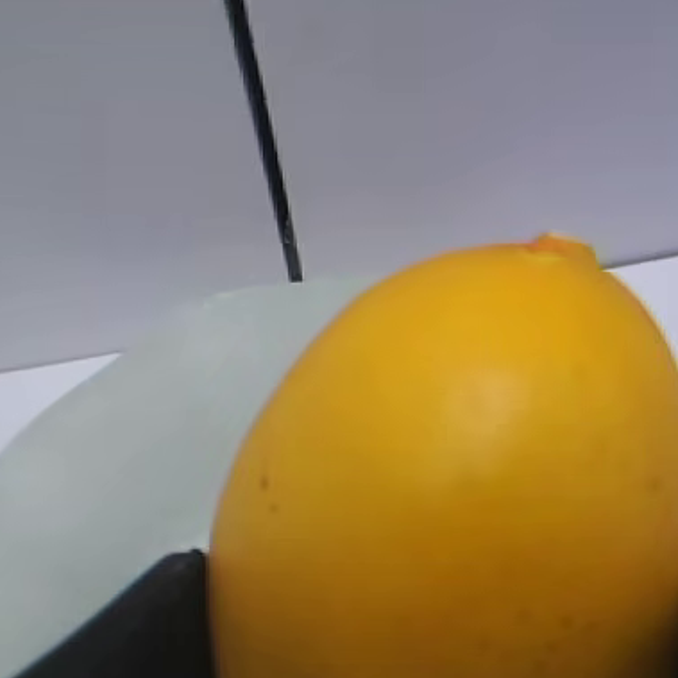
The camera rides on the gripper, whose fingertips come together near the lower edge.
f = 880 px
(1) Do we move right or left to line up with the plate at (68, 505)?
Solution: left
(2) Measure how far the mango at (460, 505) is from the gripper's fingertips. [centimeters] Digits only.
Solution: 4.0
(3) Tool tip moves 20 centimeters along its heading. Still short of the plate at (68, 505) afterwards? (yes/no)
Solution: No.
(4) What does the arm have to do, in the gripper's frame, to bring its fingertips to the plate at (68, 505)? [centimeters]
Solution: left by 10.4, down by 4.6, forward by 12.2
